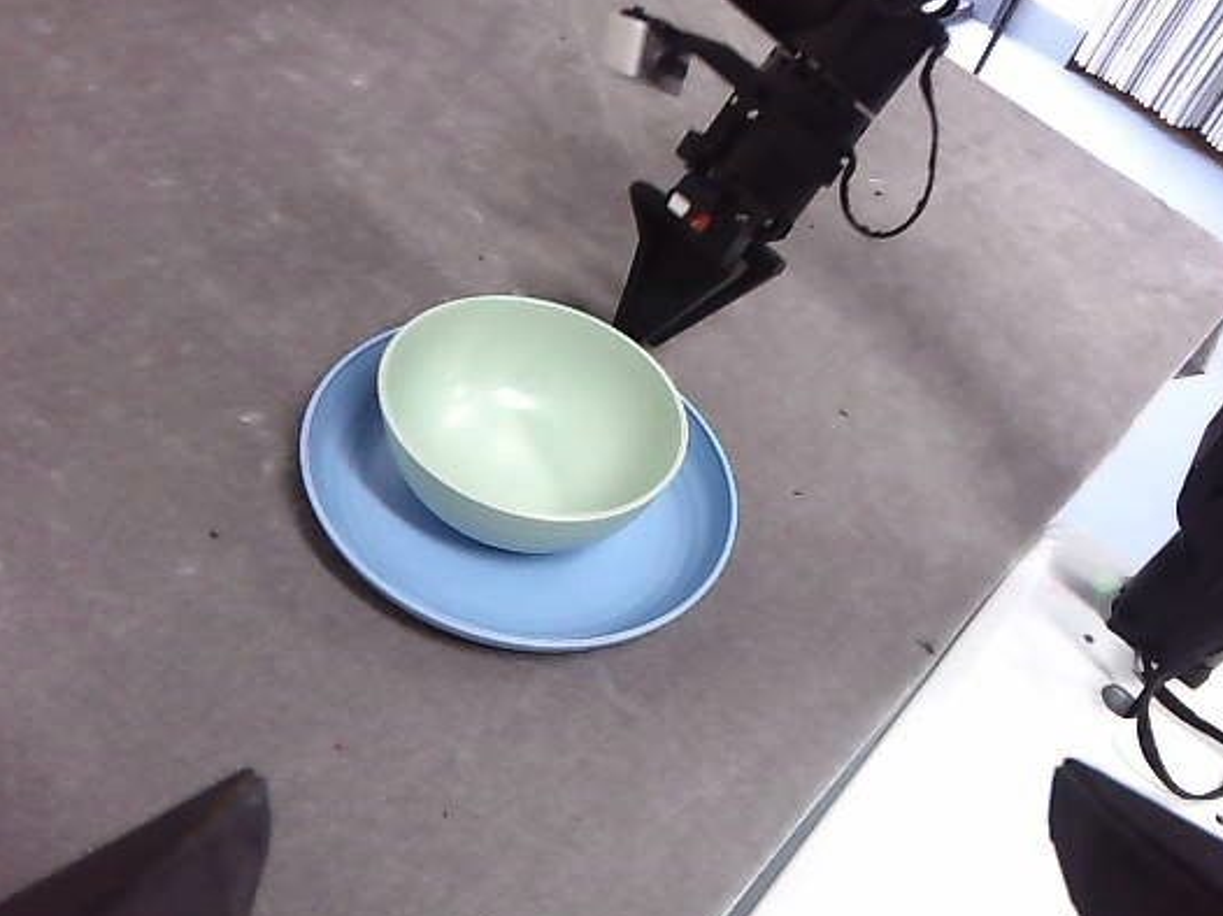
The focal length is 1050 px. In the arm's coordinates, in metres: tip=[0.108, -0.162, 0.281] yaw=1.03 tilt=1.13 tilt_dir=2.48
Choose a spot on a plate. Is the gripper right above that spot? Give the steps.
Plate: pixel (612, 591)
Spot straight below the gripper: below the image
Offset right in the image ≈ 0.040 m
Offset up in the image ≈ 0.246 m
Image right, in the arm's axes = (cos(yaw), sin(yaw)) = (cos(1.03), sin(1.03)) = (0.515, 0.857)
Image up, in the arm's axes = (-sin(yaw), cos(yaw)) = (-0.857, 0.515)
Move = offset right · image right + offset up · image up = 0.040 · (0.515, 0.857) + 0.246 · (-0.857, 0.515) = (-0.190, 0.161) m
New position = tip + move = (0.108, -0.162) + (-0.190, 0.161) = (-0.082, -0.001) m
Distance to move = √((-0.190)² + 0.161²) = 0.249 m
Lined up (within 0.02 m)? 0.249 ≥ 0.02, so no
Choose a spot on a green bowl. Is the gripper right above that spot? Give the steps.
Green bowl: pixel (535, 424)
Spot straight below the gripper: below the image
Offset right in the image ≈ -0.004 m
Offset up in the image ≈ 0.336 m
Image right, in the arm's axes = (cos(yaw), sin(yaw)) = (cos(1.03), sin(1.03)) = (0.515, 0.857)
Image up, in the arm's axes = (-sin(yaw), cos(yaw)) = (-0.857, 0.515)
Move = offset right · image right + offset up · image up = -0.004 · (0.515, 0.857) + 0.336 · (-0.857, 0.515) = (-0.290, 0.170) m
New position = tip + move = (0.108, -0.162) + (-0.290, 0.170) = (-0.182, 0.008) m
Distance to move = √((-0.290)² + 0.170²) = 0.336 m
Lined up (within 0.02 m)? 0.336 ≥ 0.02, so no
